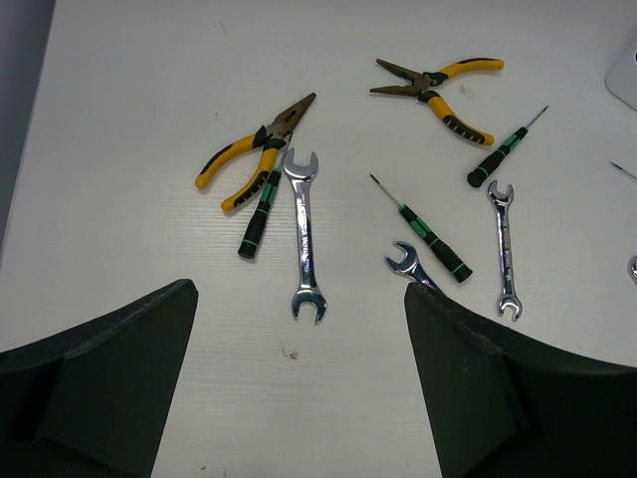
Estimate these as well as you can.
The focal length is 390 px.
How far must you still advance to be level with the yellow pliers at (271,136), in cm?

26.4

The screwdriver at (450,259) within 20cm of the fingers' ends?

nope

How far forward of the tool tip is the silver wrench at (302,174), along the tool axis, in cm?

23.4

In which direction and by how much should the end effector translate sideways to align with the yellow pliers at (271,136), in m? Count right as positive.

-0.041

